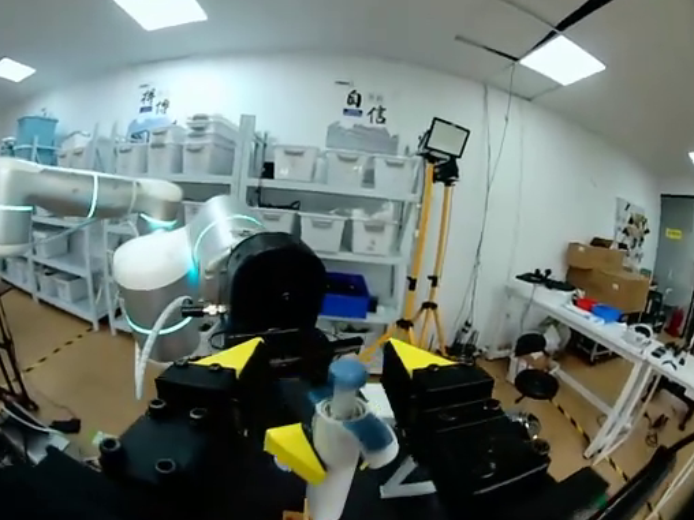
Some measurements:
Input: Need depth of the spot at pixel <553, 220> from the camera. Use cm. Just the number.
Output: 252.6
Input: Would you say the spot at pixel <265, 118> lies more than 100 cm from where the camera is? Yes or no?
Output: yes
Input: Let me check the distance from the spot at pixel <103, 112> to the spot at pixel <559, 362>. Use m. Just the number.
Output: 5.455
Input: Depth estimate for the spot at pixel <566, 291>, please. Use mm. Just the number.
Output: 1723
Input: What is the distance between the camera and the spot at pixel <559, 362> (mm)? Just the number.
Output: 2258
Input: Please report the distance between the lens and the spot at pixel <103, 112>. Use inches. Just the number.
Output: 75.1
